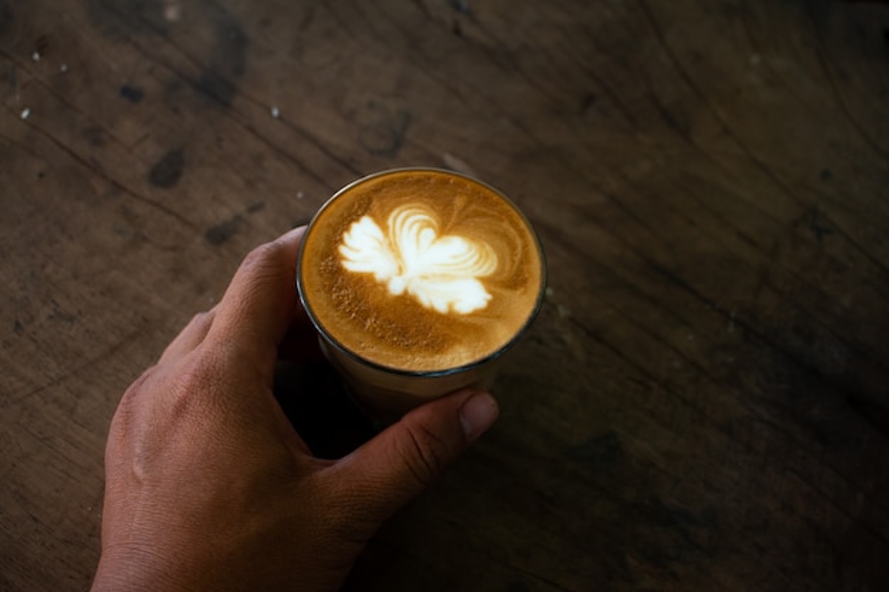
In reality, the glass cup at (419, 284) is 8.3 cm wide.
A grasp on the cup rim requires a jaw opening of about 8.1 cm.
